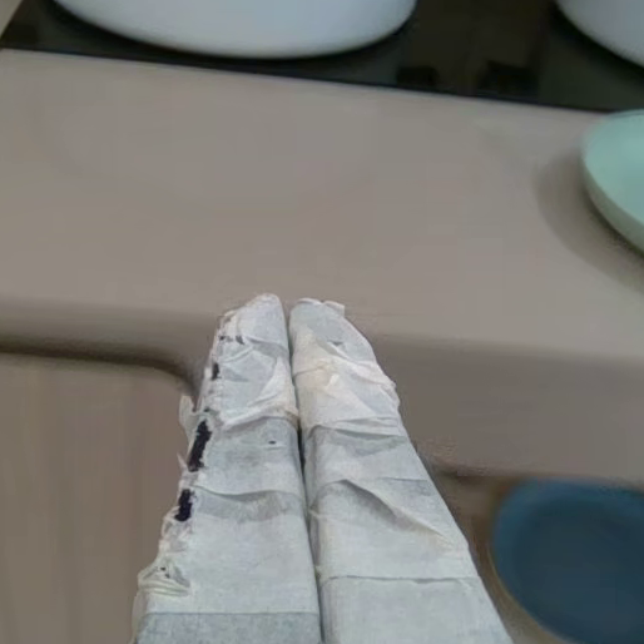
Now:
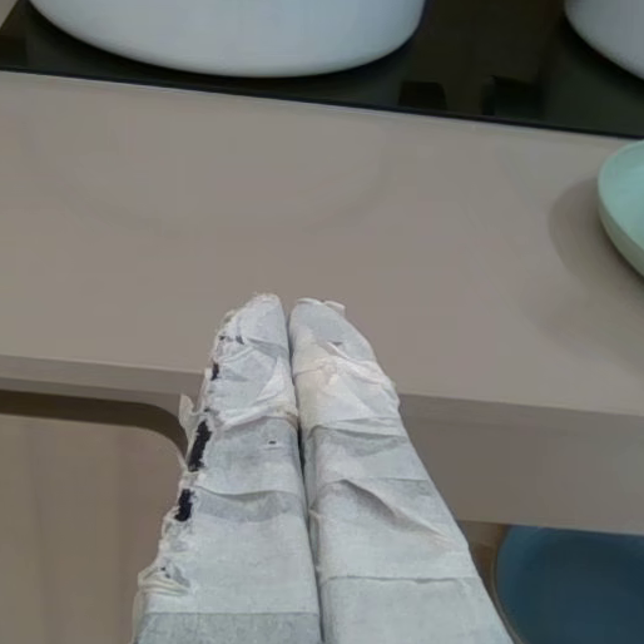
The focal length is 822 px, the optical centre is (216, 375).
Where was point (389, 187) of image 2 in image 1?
[384, 157]
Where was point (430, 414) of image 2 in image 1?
[421, 356]
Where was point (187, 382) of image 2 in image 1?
[196, 330]
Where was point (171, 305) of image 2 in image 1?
[180, 261]
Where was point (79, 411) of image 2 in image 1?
[95, 359]
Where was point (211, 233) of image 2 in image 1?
[216, 198]
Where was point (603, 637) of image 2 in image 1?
[593, 599]
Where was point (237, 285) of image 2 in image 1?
[242, 244]
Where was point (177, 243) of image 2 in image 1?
[185, 207]
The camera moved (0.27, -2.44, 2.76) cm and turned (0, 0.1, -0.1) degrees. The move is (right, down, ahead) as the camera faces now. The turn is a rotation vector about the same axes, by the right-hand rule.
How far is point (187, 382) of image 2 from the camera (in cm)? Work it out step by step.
Same point in image 1: (196, 330)
Lens distortion: small
Corrected for the turn = (196, 330) rotated by (0, -0.1, 0.1) degrees = (195, 330)
Disparity in y = 330 − 382 = -52 px
Pixels from centre = 330 − 375 = -45 px
Depth = (focal length × move down − pixels from centre × move ahead) / disparity = (822 × (-2.44) − (-45) × 2.76) / (-52) = (-2005.68 − (-124.2)) / (-52) = -1881.48 / (-52) = 36.2 cm
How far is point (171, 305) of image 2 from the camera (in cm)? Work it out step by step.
Same point in image 1: (180, 261)
Lens distortion: small
Corrected for the turn = (180, 261) rotated by (0, -0.1, 0.1) degrees = (179, 261)
Disparity in y = 261 − 305 = -44 px
Pixels from centre = 261 − 375 = -114 px
Depth = (focal length × move down − pixels from centre × move ahead) / disparity = (822 × (-2.44) − (-114) × 2.76) / (-44) = (-2005.68 − (-314.64)) / (-44) = -1691.04 / (-44) = 38.4 cm
